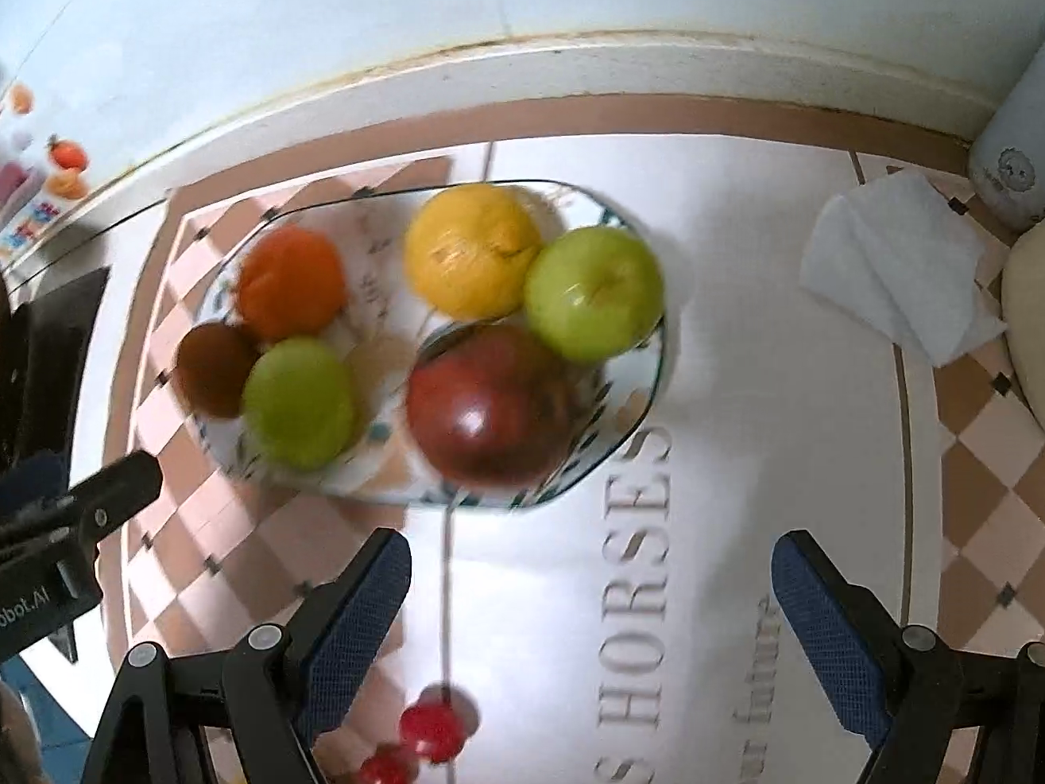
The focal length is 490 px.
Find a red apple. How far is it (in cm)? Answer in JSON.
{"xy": [494, 405], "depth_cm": 16.0}
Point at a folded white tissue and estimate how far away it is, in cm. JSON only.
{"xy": [895, 275], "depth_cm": 21.7}
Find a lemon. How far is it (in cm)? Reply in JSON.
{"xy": [472, 251], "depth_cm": 18.2}
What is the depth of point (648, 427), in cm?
22.6
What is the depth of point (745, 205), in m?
0.248
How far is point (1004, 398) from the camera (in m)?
0.209
